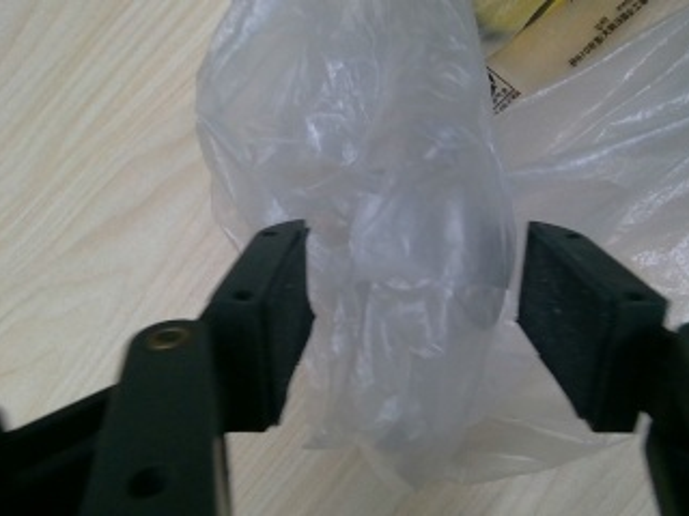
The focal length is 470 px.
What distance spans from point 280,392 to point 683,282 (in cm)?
14.0

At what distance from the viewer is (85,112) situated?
20.0 cm

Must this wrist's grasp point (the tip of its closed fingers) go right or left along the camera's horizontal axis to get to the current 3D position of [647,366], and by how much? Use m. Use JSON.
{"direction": "right", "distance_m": 0.031}

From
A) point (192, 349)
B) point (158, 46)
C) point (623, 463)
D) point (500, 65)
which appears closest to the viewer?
point (192, 349)

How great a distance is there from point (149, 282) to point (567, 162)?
159 millimetres

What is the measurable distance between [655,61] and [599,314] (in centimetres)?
14.4

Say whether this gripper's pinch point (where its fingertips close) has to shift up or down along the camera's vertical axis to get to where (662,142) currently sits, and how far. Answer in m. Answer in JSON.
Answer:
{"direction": "up", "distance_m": 0.048}

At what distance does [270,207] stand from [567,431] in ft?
0.406

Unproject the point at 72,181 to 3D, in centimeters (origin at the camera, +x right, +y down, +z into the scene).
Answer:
(-10.7, -3.0, 19.4)

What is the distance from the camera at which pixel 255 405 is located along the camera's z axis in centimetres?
8.0

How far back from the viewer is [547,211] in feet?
0.523

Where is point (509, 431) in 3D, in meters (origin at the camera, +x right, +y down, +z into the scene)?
(0.053, 0.056, 0.146)

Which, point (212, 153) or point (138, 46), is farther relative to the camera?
point (138, 46)

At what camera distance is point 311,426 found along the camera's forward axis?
0.158 m

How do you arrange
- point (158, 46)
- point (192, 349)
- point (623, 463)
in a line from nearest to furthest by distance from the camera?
point (192, 349) < point (623, 463) < point (158, 46)

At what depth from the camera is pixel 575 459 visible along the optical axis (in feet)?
0.465

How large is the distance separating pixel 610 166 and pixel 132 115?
0.608 feet

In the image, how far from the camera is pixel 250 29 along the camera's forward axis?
182 millimetres

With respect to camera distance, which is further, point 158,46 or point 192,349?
point 158,46

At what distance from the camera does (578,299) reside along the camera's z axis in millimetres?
80

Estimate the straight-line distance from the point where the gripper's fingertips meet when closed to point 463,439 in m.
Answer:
0.064

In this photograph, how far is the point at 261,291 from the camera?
0.078 m

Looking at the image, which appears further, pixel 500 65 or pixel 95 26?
pixel 95 26

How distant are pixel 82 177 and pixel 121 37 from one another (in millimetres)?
64

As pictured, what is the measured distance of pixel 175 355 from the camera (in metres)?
0.070

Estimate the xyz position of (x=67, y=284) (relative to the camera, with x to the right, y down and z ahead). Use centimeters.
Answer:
(-10.3, 1.0, 18.4)

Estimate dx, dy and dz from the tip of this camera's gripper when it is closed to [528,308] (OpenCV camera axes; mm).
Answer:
(21, 4, -13)
